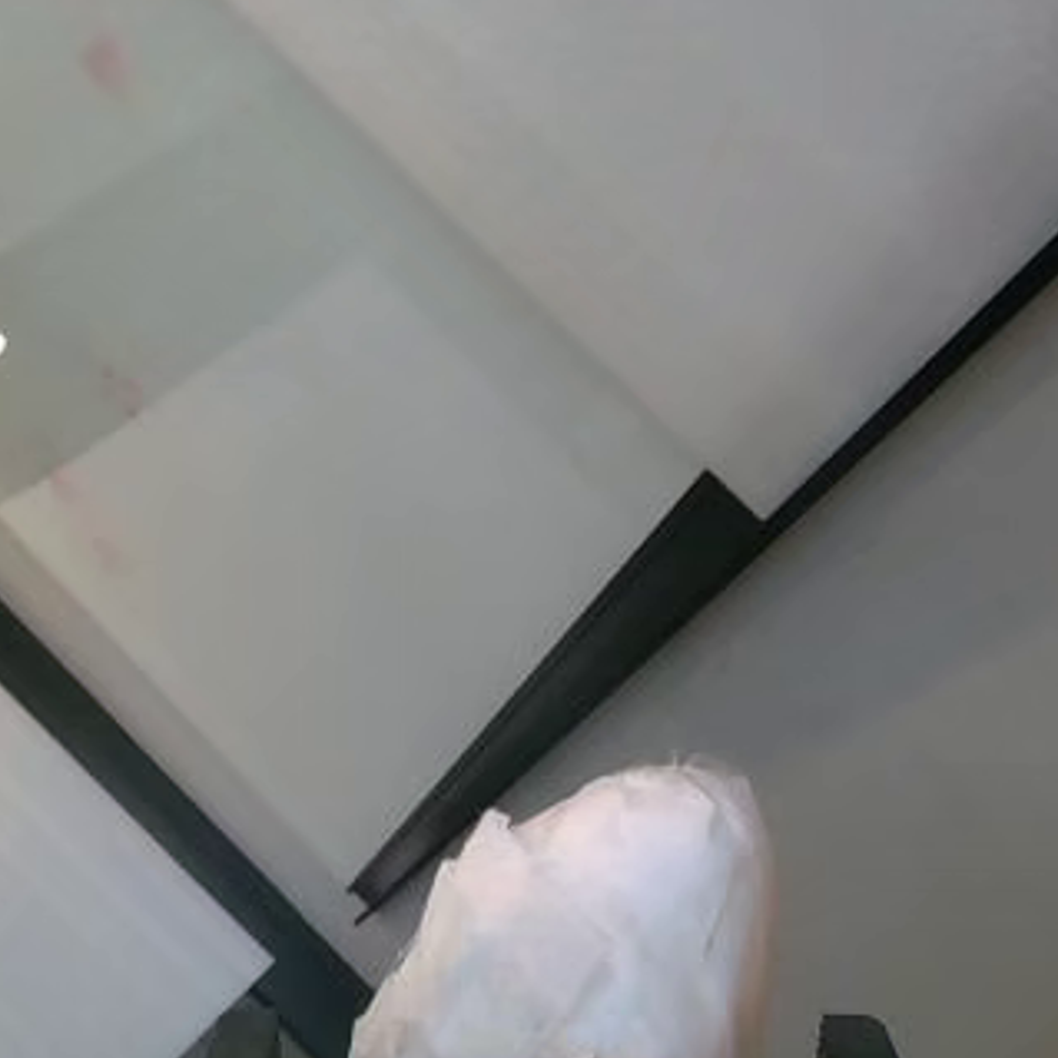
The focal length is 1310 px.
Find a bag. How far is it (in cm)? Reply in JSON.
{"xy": [562, 1033], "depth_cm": 12.5}
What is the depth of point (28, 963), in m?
2.219
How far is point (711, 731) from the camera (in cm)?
93.9
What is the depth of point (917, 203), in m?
0.517
